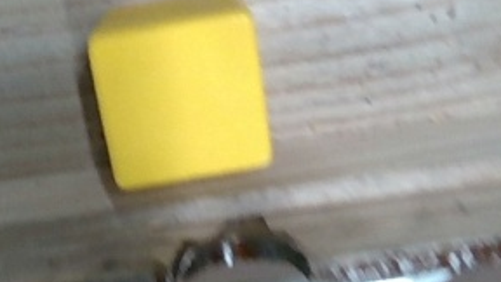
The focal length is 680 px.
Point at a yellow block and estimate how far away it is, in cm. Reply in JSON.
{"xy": [174, 63], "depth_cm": 21.7}
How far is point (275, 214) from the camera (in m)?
0.221
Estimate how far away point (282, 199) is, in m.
0.224
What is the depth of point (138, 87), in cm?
21.8
